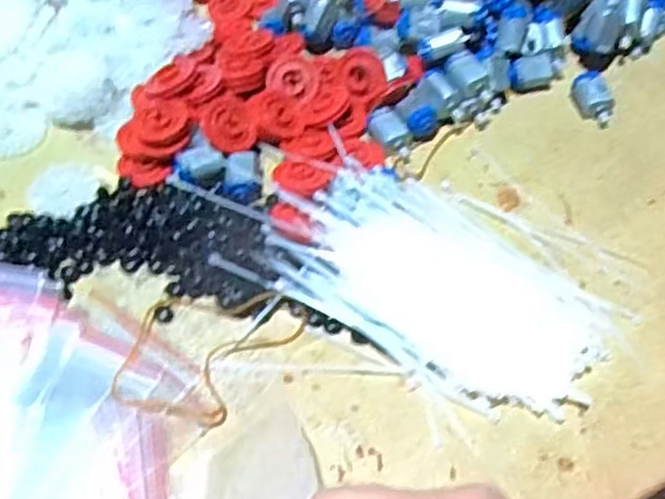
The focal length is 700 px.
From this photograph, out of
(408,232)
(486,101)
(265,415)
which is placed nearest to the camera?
(265,415)

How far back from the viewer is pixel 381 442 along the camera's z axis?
31.8cm

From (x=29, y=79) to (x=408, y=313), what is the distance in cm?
27.8

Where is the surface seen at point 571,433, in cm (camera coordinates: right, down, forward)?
(10.8, 8.3, 31.7)

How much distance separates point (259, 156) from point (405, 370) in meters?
0.161

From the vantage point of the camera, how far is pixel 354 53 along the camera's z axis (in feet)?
1.426

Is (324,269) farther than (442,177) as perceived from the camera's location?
No

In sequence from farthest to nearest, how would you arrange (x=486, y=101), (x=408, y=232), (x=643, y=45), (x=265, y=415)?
1. (x=643, y=45)
2. (x=486, y=101)
3. (x=408, y=232)
4. (x=265, y=415)

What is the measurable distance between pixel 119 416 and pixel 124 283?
0.075 metres

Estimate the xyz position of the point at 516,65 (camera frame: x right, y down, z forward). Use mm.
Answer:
(115, -115, 438)

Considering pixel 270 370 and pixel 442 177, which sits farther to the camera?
pixel 442 177

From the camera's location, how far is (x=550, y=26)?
45.0 centimetres

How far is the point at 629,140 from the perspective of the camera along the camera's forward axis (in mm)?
423

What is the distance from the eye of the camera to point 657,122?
1.411ft

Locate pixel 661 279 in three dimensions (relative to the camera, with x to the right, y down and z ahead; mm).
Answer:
(171, 15, 365)

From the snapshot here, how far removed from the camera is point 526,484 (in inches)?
12.00

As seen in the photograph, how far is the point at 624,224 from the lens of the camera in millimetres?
387

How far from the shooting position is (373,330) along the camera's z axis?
341 millimetres

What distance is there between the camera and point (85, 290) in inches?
14.36

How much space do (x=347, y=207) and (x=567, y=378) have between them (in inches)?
5.49

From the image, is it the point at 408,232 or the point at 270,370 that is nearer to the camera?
the point at 270,370

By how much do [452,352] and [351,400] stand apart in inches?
2.11

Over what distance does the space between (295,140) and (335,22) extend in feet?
0.339
